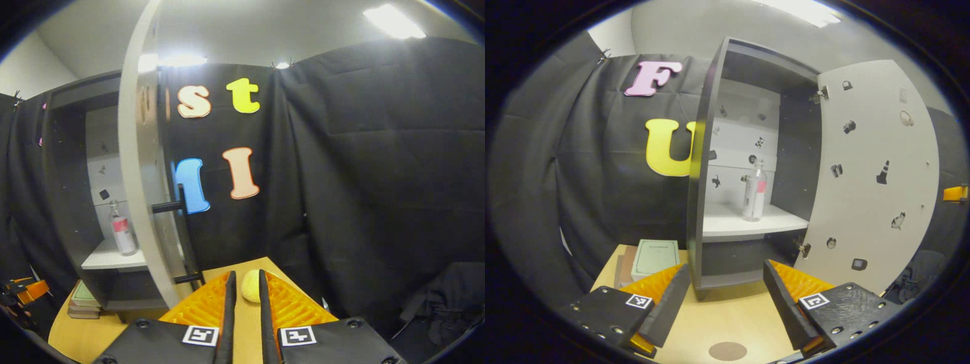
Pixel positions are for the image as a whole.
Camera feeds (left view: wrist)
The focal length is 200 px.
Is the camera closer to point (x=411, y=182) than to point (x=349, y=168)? yes
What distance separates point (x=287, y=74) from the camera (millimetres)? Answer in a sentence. From the viewpoint of this photo, point (x=287, y=74) is 1111 millimetres away.
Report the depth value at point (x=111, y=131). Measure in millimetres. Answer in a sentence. Point (x=111, y=131) has a depth from the camera of 571 millimetres.
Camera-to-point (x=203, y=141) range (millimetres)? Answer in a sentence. The camera's distance to point (x=203, y=141) comes out to 1003 millimetres.
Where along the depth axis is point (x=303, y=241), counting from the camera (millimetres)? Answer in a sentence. Looking through the camera, point (x=303, y=241) is about 1049 millimetres away.
